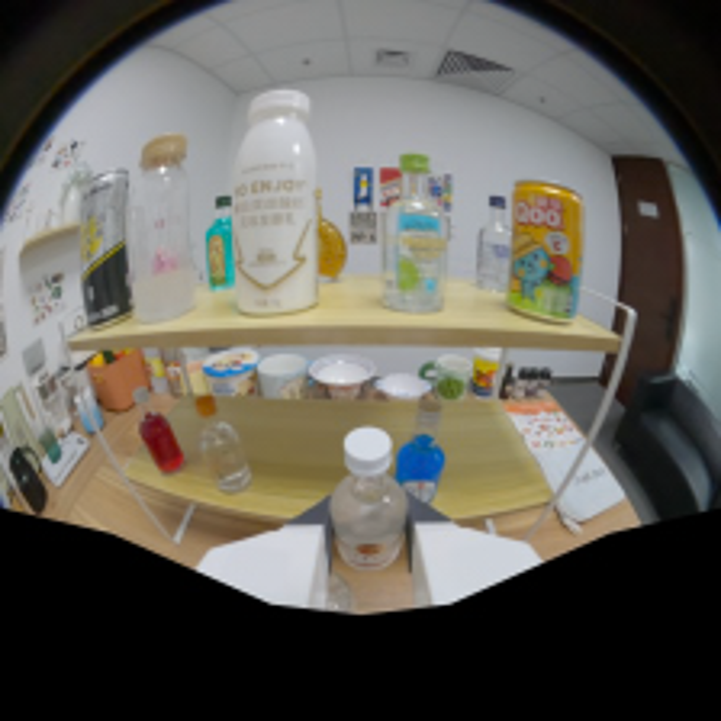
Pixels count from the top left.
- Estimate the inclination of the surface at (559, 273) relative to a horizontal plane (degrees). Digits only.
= 89
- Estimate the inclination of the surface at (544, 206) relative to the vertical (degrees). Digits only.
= 0
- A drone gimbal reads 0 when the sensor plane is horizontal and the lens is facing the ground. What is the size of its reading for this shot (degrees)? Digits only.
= 65
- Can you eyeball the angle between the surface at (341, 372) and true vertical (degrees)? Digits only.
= 59
